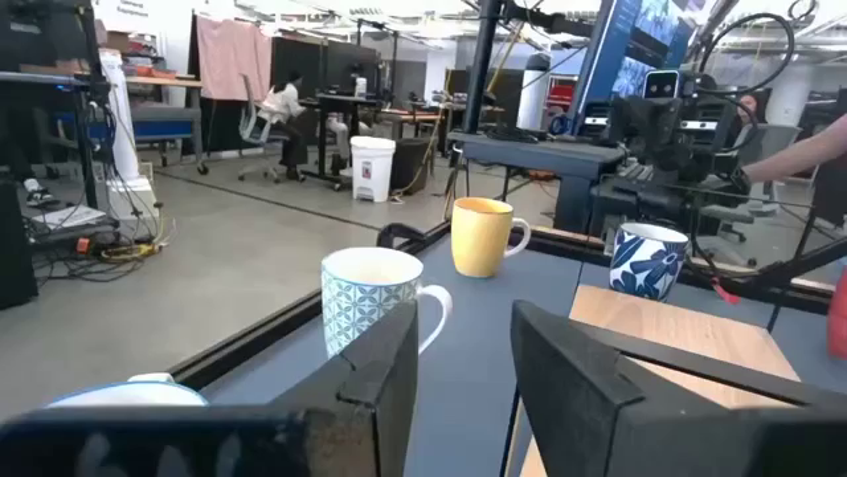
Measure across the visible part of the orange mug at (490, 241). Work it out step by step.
Physical size ≈ 11.9 cm
Opposite edges: (490, 199), (490, 276)
Size in the image = 276 − 199 = 77 px
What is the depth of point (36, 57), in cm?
219.4
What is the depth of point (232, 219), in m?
3.083
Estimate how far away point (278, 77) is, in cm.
366.3
